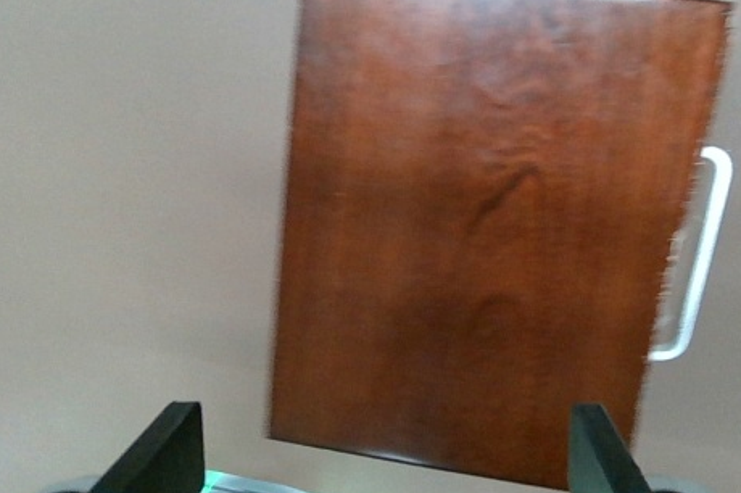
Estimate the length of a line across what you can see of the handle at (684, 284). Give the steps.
True size ≈ 22.0 cm
Edges: (665, 360), (719, 148)
Size in the image = √((719 - 665)² + (360 - 148)²) = 219 px
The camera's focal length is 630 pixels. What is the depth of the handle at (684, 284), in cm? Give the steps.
Distance = focal length × true size / size in the image = 630 × 22.0 / 219 = 63.3 cm
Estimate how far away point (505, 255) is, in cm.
40.6
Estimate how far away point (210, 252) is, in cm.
65.7
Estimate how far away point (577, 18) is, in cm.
37.0
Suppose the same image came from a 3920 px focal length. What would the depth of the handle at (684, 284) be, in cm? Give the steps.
Distance = focal length × true size / size in the image = 3920 × 22.0 / 219 = 393.8 cm
